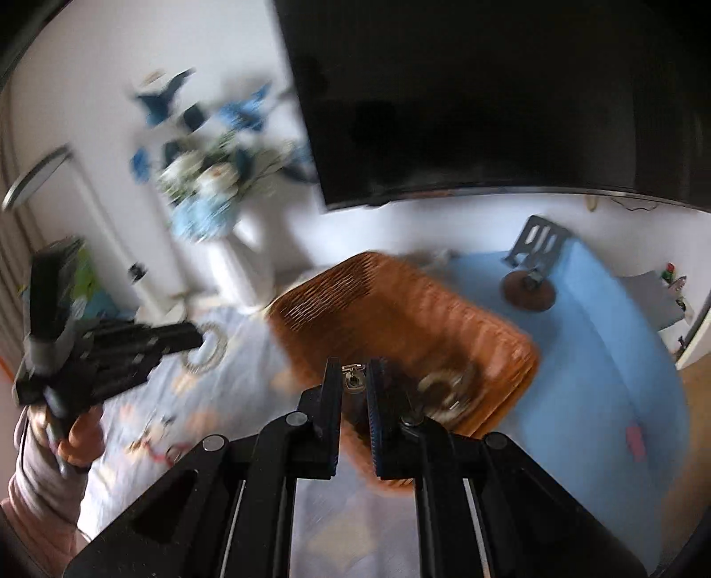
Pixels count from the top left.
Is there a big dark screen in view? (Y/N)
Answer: Y
